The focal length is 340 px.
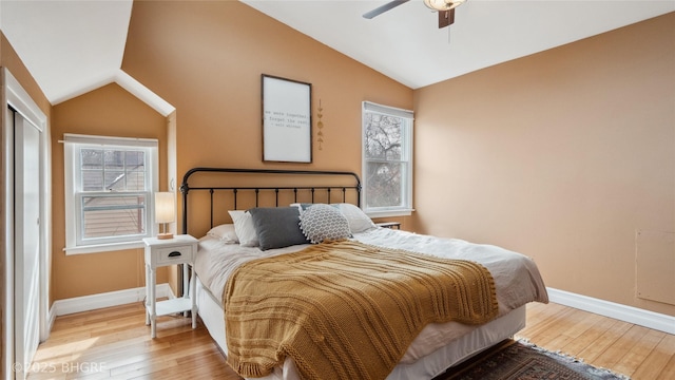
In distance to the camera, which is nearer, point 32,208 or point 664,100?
point 32,208

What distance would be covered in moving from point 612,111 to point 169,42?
3.99 metres

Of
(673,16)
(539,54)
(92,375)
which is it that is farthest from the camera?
(539,54)

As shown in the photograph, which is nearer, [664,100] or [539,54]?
[664,100]

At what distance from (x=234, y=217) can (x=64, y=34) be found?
1.72m

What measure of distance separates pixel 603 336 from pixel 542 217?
1.19 meters

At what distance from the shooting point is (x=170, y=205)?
286 cm

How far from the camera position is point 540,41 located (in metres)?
3.32

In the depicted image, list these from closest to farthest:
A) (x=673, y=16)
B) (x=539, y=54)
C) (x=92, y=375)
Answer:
(x=92, y=375), (x=673, y=16), (x=539, y=54)

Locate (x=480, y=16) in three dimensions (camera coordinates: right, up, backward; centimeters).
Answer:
(129, 157, -309)

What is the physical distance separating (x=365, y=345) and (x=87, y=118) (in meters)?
3.14

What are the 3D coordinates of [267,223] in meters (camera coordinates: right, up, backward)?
(-0.57, -0.27, -2.79)

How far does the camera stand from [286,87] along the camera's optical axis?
3.67 meters

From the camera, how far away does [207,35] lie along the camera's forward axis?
323 centimetres

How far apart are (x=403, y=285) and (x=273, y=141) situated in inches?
92.0

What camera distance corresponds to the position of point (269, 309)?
5.36ft

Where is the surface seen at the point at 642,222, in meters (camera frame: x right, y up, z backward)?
(2.58, -0.27, -2.88)

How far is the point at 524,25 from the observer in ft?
10.3

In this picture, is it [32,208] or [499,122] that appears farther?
[499,122]

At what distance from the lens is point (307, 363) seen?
1.37 meters

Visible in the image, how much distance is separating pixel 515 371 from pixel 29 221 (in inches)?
123

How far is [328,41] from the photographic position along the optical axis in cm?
393

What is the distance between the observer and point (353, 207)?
146 inches
